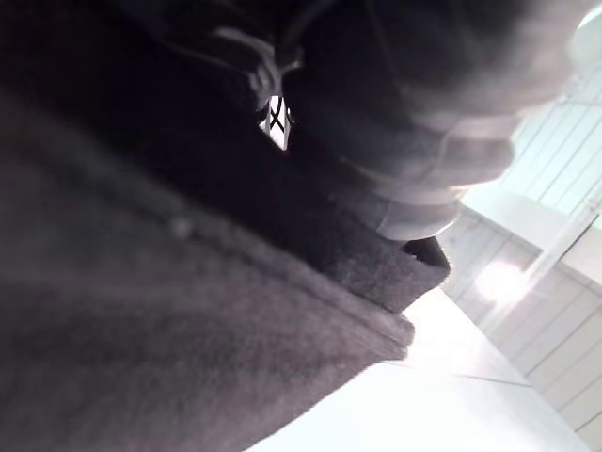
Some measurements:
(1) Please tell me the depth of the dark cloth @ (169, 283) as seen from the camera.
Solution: 2.0 inches.
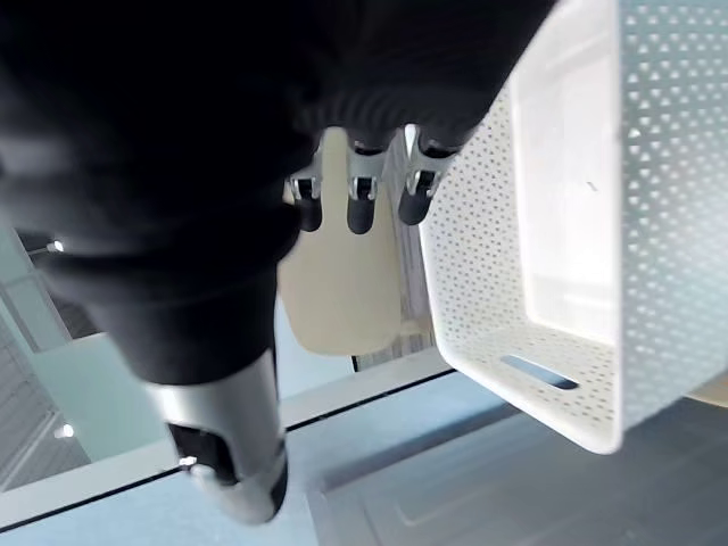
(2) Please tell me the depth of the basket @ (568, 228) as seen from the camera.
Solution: 14.7 inches.
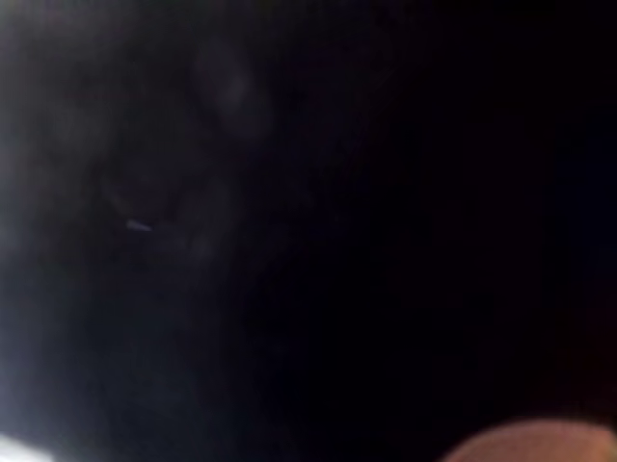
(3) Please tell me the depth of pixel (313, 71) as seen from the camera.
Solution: 3.1 inches.
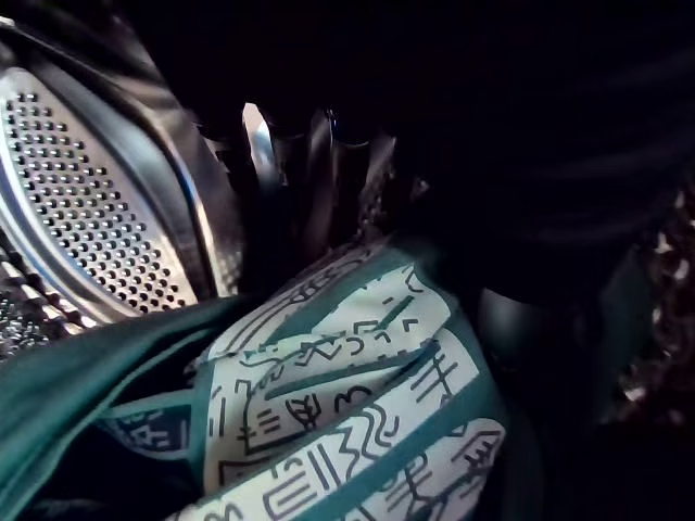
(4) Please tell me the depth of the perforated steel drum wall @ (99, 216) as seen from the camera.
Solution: 14.4 inches.
